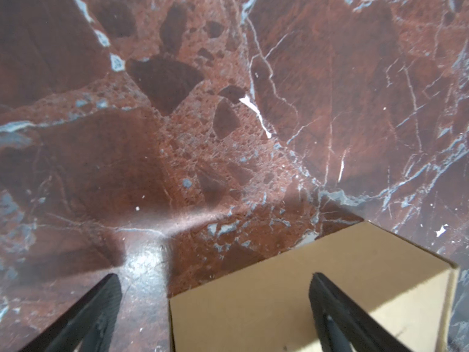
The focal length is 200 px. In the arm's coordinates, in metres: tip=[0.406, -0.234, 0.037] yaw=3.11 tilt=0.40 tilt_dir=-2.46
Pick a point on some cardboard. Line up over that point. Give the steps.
Cardboard: pixel (247, 312)
Spot straight below the gripper: (199, 253)
Gap right in the picture: about 0.018 m
Gap up in the picture: about -0.016 m
Picture right, in the arm's axes = (cos(yaw), sin(yaw)) = (cos(3.11), sin(3.11)) = (-1.000, 0.032)
Picture up, in the arm's axes = (-sin(yaw), cos(yaw)) = (-0.032, -1.000)
Move = gap right * picture right + gap up * picture up = 0.018 * (-1.000, 0.032) + (-0.016) * (-0.032, -1.000) = (-0.017, 0.017) m
Target = tip + move = (0.406, -0.234) + (-0.017, 0.017) = (0.389, -0.217) m
Length of the move = sqrt((-0.017)^2 + 0.017^2) = 0.024 m
Already lined up (within 0.02 m)? 0.024 >= 0.02, so no
